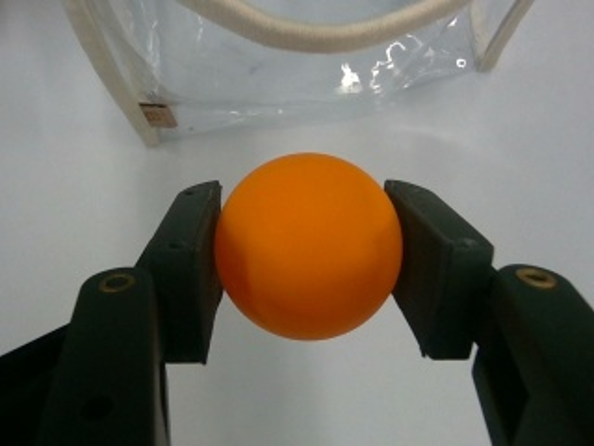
How far away from the viewer does the point at (344, 426) sit? Use metres. No need to be exact. Just the number. 0.28
Estimate the distance between the camera and the point at (251, 54). Use metres. No need to be exact. Just the number. 0.29
Depth to the orange ball at (309, 257), please. Use metres. No need to be exact. Just the number. 0.08
The orange ball at (309, 257) to the point at (344, 426), how far? Use metres. No need to be exact. Just the number. 0.24
Is the point at (56, 43) less than 0.2 meters away from where the picture was taken? no
Find the distance between the point at (251, 54) and the point at (589, 218). Use metres. No need to be exact. Just the number. 0.26
What's the distance from my viewpoint to the point at (294, 77)? Use metres. No need to be exact. Just the number. 0.29
Report the depth value at the point at (470, 404). Use metres. No need to be exact. Just the number. 0.27
